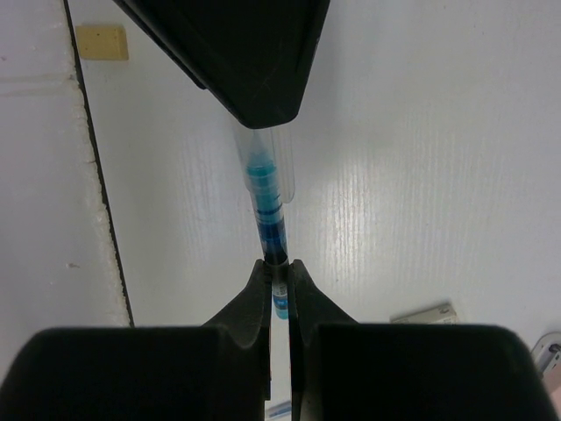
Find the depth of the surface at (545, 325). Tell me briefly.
Close to 0.294 m.
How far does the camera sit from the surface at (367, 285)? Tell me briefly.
Depth: 0.298 m.
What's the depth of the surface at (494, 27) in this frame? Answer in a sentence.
Its depth is about 0.228 m.
